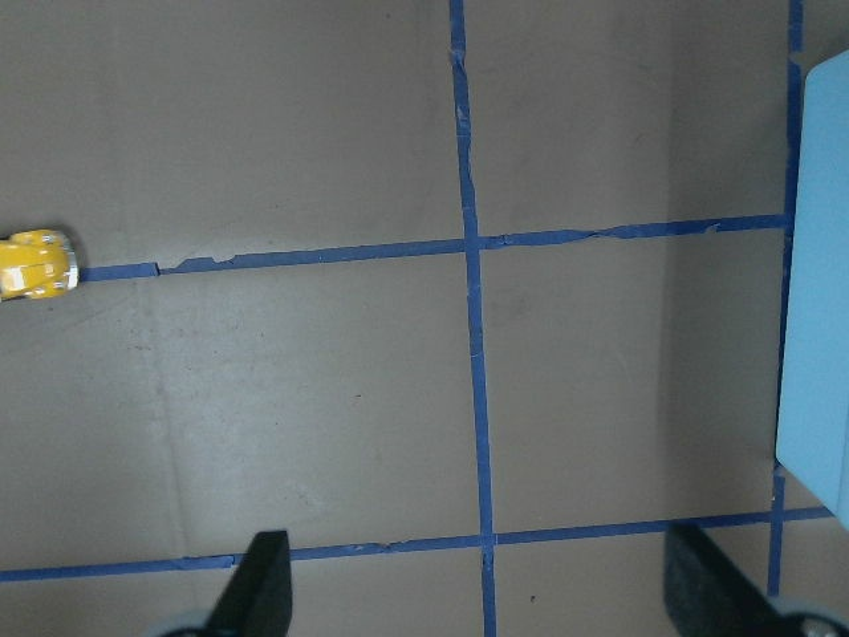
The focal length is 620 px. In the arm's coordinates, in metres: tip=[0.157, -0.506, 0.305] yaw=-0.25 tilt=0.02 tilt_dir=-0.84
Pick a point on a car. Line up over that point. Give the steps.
Car: at (40, 268)
Where the gripper would land: (436, 344)
Gap right in the picture ≈ -0.276 m
Gap up in the picture ≈ 0.066 m
Picture right, in the arm's axes = (cos(yaw), sin(yaw)) = (cos(-0.25), sin(-0.25)) = (0.969, -0.247)
Picture up, in the arm's axes = (-sin(yaw), cos(yaw)) = (0.247, 0.969)
Move = gap right × picture right + gap up × picture up = -0.276 × (0.969, -0.247) + 0.066 × (0.247, 0.969) = (-0.251, 0.132) m
New position = tip + move = (0.157, -0.506) + (-0.251, 0.132) = (-0.094, -0.374) m
Distance to move = √((-0.251)² + 0.132²) = 0.284 m
Lined up before moving (within 0.02 m)? 0.284 ≥ 0.02, so no
